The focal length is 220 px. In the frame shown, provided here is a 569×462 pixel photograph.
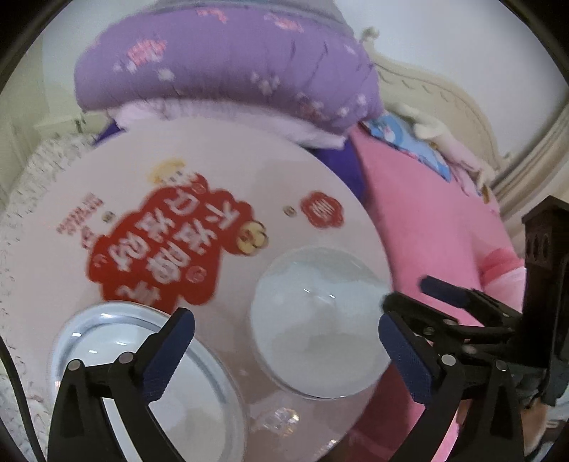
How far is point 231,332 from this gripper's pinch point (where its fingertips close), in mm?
113

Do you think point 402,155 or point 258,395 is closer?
point 258,395

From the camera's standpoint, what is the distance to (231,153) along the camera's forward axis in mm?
346

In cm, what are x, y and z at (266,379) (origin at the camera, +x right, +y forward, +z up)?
(-2.0, 19.9, -13.3)

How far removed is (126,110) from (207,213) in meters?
0.558

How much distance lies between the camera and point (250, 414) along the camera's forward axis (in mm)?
175

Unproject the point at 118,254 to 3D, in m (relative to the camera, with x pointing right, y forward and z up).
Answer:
(-0.202, 0.211, -0.006)

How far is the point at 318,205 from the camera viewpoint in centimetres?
34.0

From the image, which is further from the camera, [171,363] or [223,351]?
[223,351]

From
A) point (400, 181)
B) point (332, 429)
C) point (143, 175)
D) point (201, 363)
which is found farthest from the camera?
point (400, 181)

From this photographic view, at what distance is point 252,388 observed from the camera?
19.0 centimetres

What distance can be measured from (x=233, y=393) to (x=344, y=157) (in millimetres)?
724

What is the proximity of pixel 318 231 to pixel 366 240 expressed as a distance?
3.25 inches

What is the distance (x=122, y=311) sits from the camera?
15.4 cm

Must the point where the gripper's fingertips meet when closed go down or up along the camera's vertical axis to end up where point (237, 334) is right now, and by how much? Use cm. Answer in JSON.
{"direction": "down", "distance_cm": 5.4}

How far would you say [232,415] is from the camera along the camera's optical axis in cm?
14.4

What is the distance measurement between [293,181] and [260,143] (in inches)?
4.37

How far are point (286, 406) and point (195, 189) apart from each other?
297 mm

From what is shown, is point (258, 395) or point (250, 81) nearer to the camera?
point (258, 395)

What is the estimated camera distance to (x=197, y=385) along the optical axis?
160mm

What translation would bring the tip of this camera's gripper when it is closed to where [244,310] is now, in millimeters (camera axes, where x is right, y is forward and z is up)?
(-45, 99, -32)

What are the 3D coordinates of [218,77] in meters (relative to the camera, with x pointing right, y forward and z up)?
(-0.168, 0.412, 0.428)

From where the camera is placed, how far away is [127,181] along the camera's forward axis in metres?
0.260

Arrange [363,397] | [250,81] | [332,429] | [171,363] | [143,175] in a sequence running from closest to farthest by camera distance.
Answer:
1. [171,363]
2. [332,429]
3. [363,397]
4. [143,175]
5. [250,81]

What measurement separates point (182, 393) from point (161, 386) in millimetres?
130

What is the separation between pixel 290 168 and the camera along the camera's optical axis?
1.203ft

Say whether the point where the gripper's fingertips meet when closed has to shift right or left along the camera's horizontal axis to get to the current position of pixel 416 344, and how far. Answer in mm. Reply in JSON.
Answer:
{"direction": "right", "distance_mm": 54}
